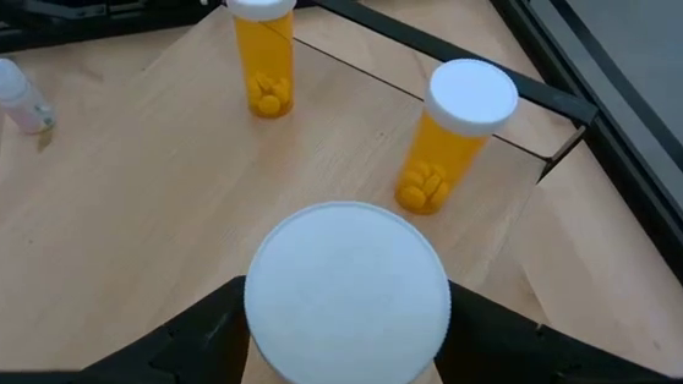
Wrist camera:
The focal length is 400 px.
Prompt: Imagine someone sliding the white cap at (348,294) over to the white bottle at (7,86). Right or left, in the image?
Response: left

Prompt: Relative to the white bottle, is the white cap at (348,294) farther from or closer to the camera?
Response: closer

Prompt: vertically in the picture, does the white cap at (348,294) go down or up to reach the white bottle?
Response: up

